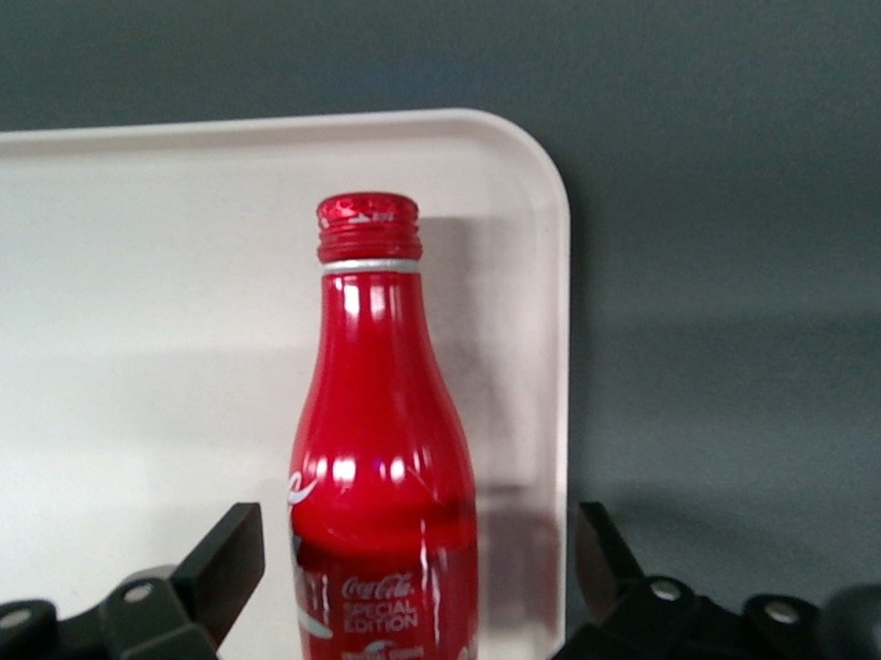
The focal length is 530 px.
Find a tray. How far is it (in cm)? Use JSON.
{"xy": [160, 271], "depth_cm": 19.0}
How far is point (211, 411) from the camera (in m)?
0.190
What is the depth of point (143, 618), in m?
0.088
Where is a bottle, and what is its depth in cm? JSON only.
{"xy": [380, 487], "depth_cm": 13.5}
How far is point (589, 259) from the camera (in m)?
0.175
